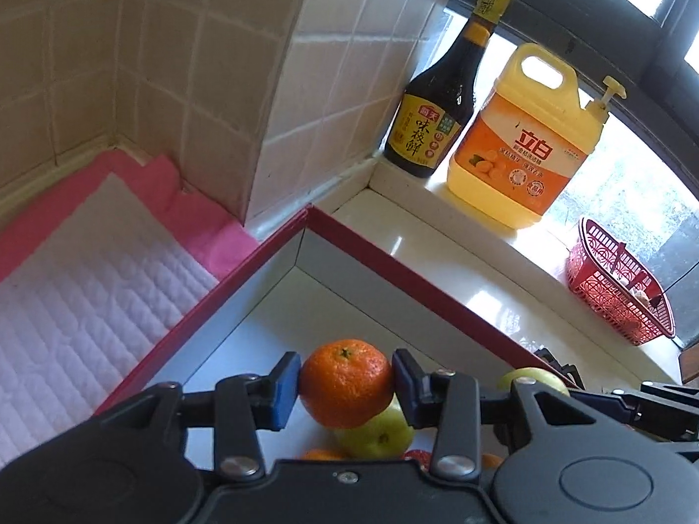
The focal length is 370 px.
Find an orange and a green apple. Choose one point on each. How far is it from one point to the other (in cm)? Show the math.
Orange: at (346, 387), depth ≈ 12.5 cm
Green apple: at (384, 436), depth ≈ 18.5 cm
Gap across the image ≈ 5.3 cm
Depth gap = 18.5 − 12.5 = 6.0 cm
Total distance = √(gap across the image² + depth gap²) = √(5.3² + 6.0²) = 8.0 cm
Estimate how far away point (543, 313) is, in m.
0.439
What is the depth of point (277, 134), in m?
0.241
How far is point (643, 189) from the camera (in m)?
0.394
